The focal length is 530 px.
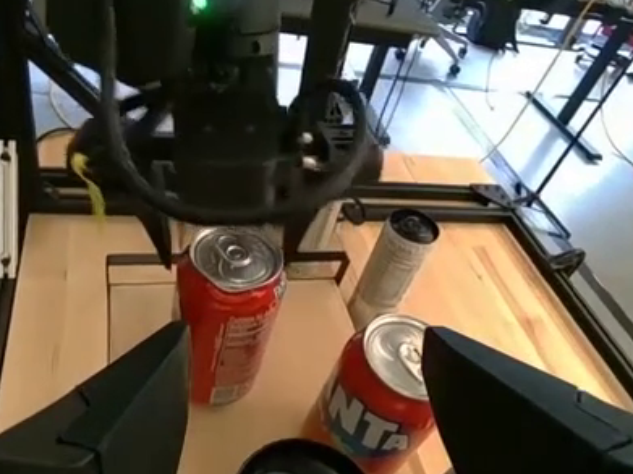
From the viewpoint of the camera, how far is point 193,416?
0.349 m

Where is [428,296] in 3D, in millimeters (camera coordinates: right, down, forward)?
(149, 82, 723)

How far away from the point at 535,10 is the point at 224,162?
2.606 m

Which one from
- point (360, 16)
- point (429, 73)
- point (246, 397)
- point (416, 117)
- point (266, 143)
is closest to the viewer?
point (266, 143)

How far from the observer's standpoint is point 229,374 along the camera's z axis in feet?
1.073

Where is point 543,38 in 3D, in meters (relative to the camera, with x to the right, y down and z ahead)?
(1.846, -1.632, 4.514)

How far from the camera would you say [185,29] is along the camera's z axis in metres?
0.201

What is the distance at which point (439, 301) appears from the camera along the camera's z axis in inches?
28.39

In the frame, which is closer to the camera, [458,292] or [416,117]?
[458,292]

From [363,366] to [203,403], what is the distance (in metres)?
0.140

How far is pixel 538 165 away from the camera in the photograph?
3.044m

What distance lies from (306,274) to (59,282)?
29.8 cm

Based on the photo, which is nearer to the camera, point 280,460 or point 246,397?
point 280,460

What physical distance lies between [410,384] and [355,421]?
1.50 inches

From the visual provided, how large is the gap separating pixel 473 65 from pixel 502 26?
1.371 feet

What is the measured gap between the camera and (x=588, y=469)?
0.206ft

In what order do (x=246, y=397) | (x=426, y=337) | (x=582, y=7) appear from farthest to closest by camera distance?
(x=582, y=7)
(x=246, y=397)
(x=426, y=337)

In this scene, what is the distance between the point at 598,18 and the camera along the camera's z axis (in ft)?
8.684

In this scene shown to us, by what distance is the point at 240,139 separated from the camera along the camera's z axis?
0.842 feet

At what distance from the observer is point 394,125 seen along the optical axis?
9.674 ft

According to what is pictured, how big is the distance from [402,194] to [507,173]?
2.211m

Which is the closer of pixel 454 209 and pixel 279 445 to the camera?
pixel 279 445

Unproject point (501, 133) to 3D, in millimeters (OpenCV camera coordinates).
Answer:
(1078, -608, 3213)
